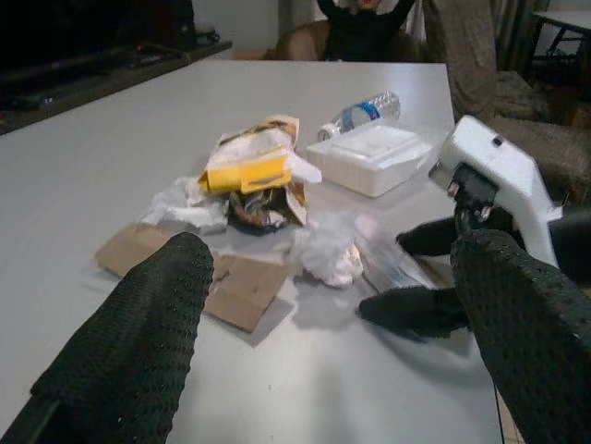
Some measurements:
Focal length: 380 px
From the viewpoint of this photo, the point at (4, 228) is 0.361 m away.
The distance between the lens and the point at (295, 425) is 0.194 m.
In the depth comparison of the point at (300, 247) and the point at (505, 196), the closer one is the point at (505, 196).
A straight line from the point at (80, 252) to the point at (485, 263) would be 0.329 m long.
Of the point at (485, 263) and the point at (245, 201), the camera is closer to the point at (485, 263).
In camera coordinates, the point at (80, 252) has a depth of 0.321 m.
